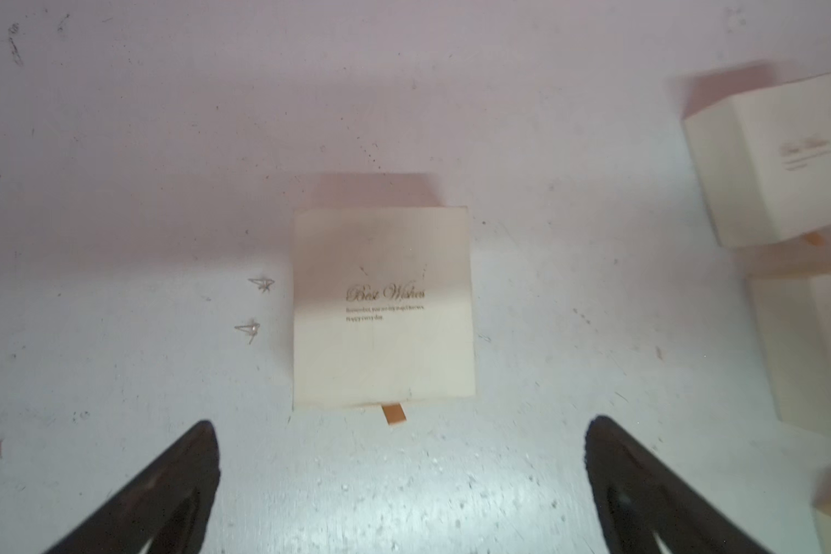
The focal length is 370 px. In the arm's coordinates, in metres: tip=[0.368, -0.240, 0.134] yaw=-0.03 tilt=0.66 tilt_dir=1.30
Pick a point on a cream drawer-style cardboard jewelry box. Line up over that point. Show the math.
Cream drawer-style cardboard jewelry box: at (780, 156)
Going straight down, the gripper lands at: (365, 379)
Error right in the image: about 0.260 m
Error up in the image: about 0.116 m
Image right, in the arm's axes = (cos(yaw), sin(yaw)) = (cos(-0.03), sin(-0.03)) = (1.000, -0.030)
Image up, in the arm's axes = (-sin(yaw), cos(yaw)) = (0.030, 1.000)
Move = error right * image right + error up * image up = 0.260 * (1.000, -0.030) + 0.116 * (0.030, 1.000) = (0.263, 0.108) m
New position = tip + move = (0.368, -0.240) + (0.263, 0.108) = (0.631, -0.132) m
Distance to move = sqrt(0.263^2 + 0.108^2) = 0.284 m
Lined up before moving (within 0.02 m)? 0.284 >= 0.02, so no
